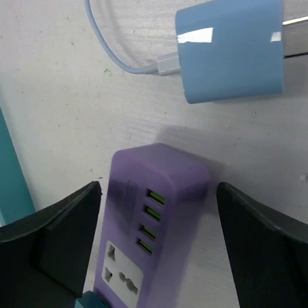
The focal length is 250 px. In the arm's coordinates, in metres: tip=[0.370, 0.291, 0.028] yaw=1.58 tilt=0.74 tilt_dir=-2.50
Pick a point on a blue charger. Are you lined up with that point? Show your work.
Blue charger: at (233, 54)
Going straight down, the gripper lands at: (158, 188)
Gap right in the image ≈ 0.040 m
Gap up in the image ≈ 0.071 m
Image right, in the arm's axes = (cos(yaw), sin(yaw)) = (cos(1.58), sin(1.58)) = (-0.009, 1.000)
Image up, in the arm's axes = (-sin(yaw), cos(yaw)) = (-1.000, -0.009)
Move = gap right * image right + gap up * image up = 0.040 * (-0.009, 1.000) + 0.071 * (-1.000, -0.009) = (-0.071, 0.039) m
New position = tip + move = (0.370, 0.291) + (-0.071, 0.039) = (0.299, 0.330) m
Distance to move = sqrt((-0.071)^2 + 0.039^2) = 0.081 m
Lined up (within 0.02 m)? 0.081 >= 0.02, so no
